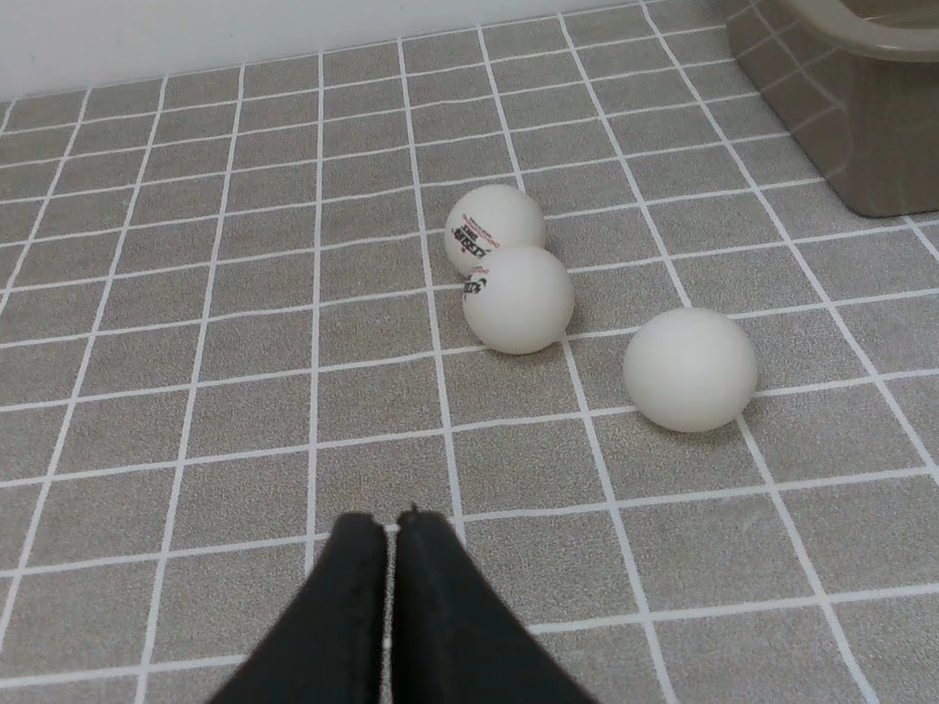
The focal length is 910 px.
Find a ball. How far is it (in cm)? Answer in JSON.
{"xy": [690, 363], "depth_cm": 28.3}
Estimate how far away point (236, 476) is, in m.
0.312
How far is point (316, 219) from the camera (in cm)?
42.2
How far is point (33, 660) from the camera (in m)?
0.270
